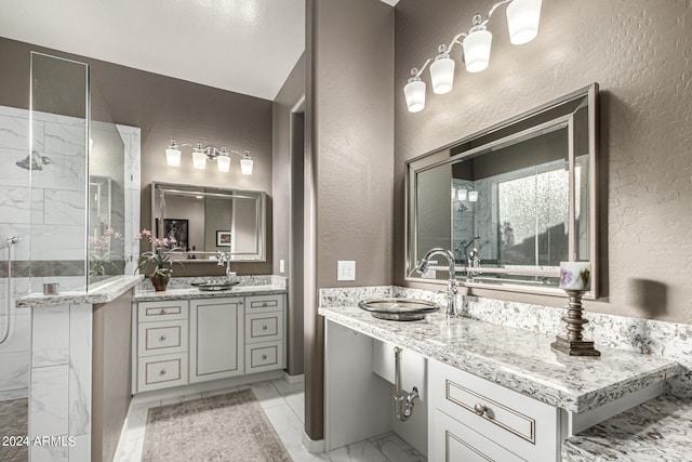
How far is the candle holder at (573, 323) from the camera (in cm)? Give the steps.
Edges: (576, 290), (576, 356)
Physical size ≈ 19.7 cm
Size in the image = 356 - 290 = 66 px
Focal length ≈ 330 px
Depth = focal length × physical size / size in the image = 330 × 19.7 / 66 = 98.5 cm
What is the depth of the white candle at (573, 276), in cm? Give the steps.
Edges: (559, 276), (590, 276)
Physical size ≈ 9.0 cm
Size in the image = 590 - 559 = 31 px
Depth = focal length × physical size / size in the image = 330 × 9.0 / 31 = 95.8 cm
